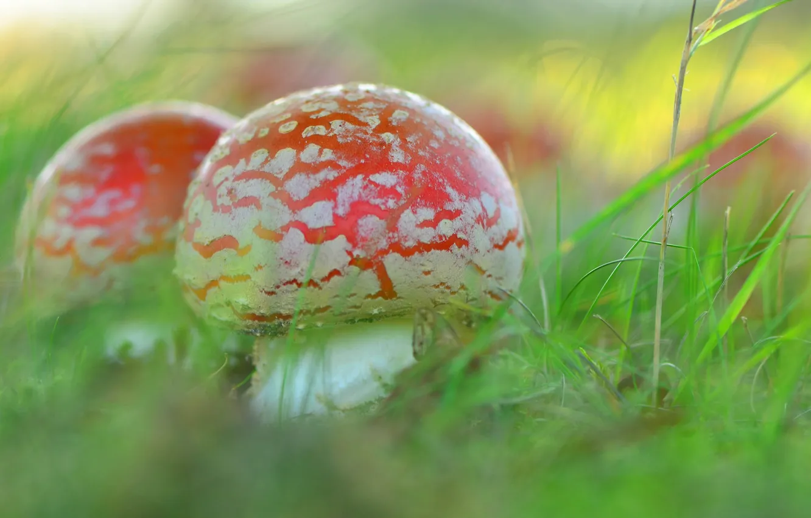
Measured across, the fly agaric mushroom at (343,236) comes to 70 millimeters.
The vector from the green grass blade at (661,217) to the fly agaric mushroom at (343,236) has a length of 65 millimeters.
